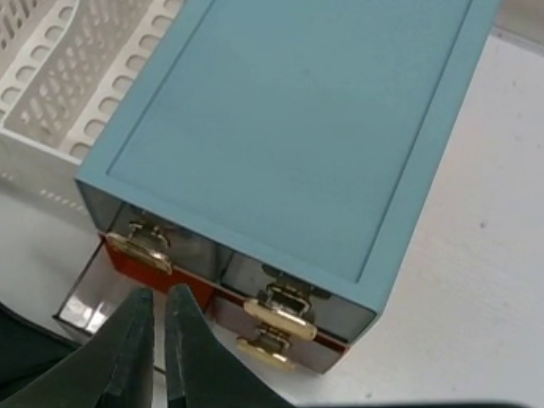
Which is further off, the spot at pixel (301, 359) or the light-blue rectangular drawer box at (306, 89)?
A. the light-blue rectangular drawer box at (306, 89) B. the spot at pixel (301, 359)
B
Checking: how far is the spot at pixel (215, 251) from my camera right now?
A. 197 mm B. 307 mm
B
Give the 3D distance separating the light-blue rectangular drawer box at (306, 89) and the spot at pixel (442, 293).
A. 48 mm B. 194 mm C. 387 mm D. 97 mm
B
what is distance between the spot at pixel (254, 60) and the spot at pixel (205, 140)
A. 56 mm B. 38 mm C. 125 mm D. 84 mm
A
